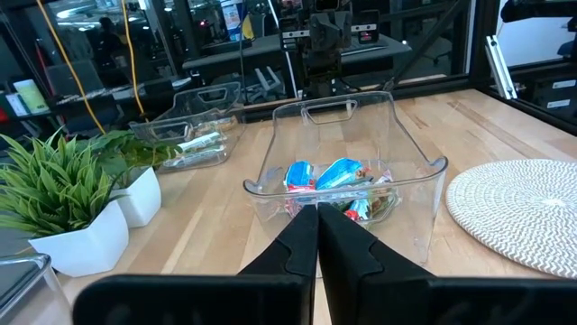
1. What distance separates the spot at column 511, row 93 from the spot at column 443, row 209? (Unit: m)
0.442 m
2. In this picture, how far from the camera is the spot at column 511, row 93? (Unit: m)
0.604 m
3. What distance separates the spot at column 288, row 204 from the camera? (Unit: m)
0.235 m
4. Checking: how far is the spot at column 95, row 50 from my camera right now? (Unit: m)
2.911 m
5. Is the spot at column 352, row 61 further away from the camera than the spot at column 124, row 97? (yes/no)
no
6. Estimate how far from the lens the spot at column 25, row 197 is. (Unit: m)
0.293 m
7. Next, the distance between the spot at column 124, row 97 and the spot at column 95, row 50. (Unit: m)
1.326 m
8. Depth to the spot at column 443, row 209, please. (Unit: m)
0.334 m
